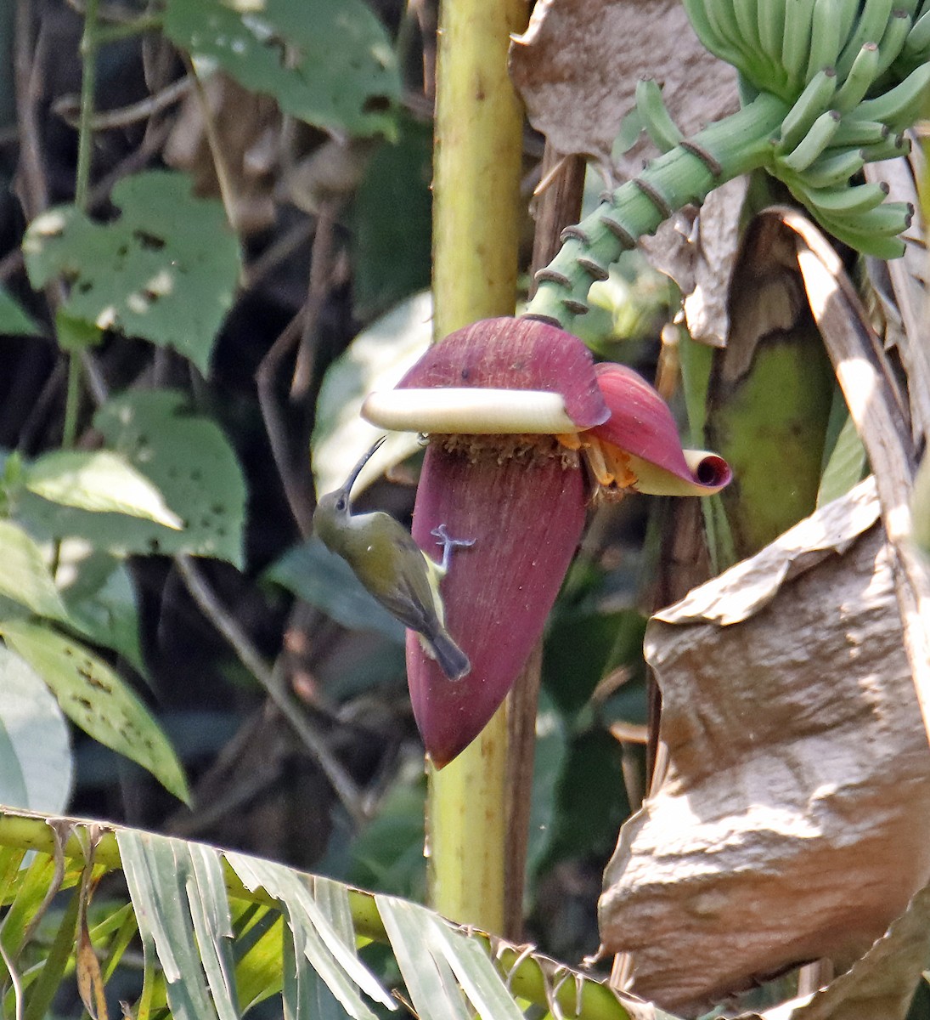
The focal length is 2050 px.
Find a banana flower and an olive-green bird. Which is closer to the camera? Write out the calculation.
Banana flower: pixel (518, 493), depth ≈ 100.1 cm
Olive-green bird: pixel (392, 567), depth ≈ 115.5 cm
Comparison: 100.1 < 115.5
Closer to the camera: banana flower
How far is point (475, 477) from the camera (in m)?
1.000
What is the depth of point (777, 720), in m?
1.225
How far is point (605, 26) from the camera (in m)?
1.365
